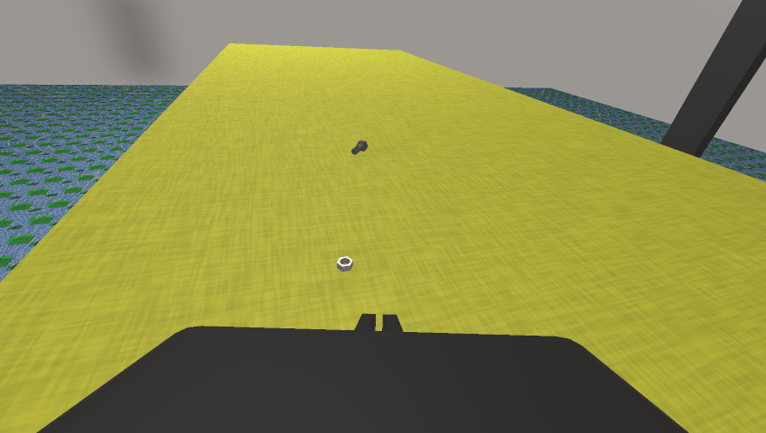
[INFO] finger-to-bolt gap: 11.2 inches
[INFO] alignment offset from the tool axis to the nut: left by 1.0 inches and up by 0.2 inches
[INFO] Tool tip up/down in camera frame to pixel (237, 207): up
